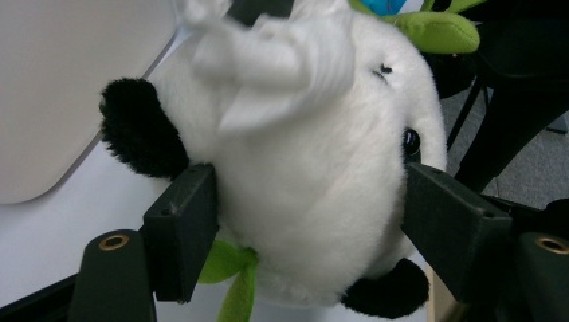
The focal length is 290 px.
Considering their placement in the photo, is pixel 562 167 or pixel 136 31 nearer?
pixel 136 31

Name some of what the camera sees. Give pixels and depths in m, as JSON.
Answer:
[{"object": "wipe", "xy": [282, 57], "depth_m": 0.072}]

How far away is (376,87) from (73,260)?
0.227 meters

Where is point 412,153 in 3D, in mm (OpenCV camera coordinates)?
(42, -3, 95)

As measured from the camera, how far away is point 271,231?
0.087 metres

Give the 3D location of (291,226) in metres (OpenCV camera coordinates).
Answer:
(0.002, 0.019, 0.084)

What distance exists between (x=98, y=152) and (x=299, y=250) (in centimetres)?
23.0

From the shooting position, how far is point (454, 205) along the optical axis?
0.068 m

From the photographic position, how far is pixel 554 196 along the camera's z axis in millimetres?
978

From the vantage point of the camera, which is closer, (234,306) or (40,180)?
(234,306)

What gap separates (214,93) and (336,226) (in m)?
0.051

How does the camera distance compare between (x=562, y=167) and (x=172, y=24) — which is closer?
(x=172, y=24)

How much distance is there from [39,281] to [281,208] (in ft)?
0.679

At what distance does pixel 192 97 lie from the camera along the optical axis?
0.274ft

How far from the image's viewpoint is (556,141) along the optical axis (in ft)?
3.613

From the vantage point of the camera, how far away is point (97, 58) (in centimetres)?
22.3

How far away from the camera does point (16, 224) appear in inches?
8.32

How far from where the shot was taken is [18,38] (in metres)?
0.166
